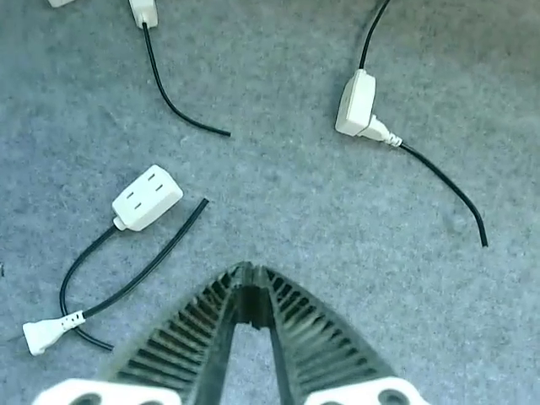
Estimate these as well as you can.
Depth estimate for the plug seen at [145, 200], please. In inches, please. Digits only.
11.6

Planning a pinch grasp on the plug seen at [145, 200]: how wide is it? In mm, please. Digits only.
34

